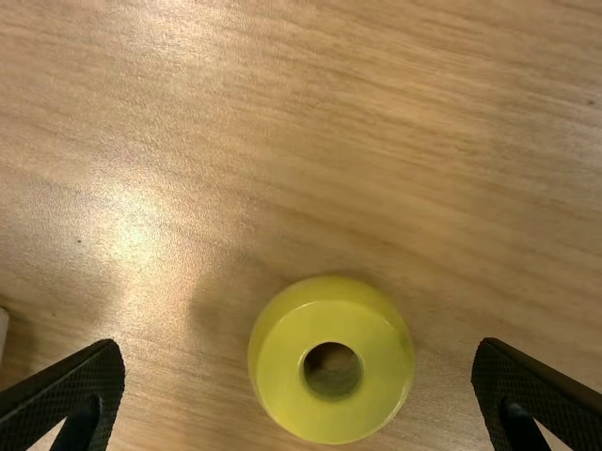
[INFO] point x=384, y=341 distance from viewpoint: 9.9 centimeters
[INFO] less depth (point x=31, y=391 vs point x=121, y=376): point x=31, y=391
[INFO] 3D distance between point x=121, y=376 and point x=165, y=73: 9.0 centimeters
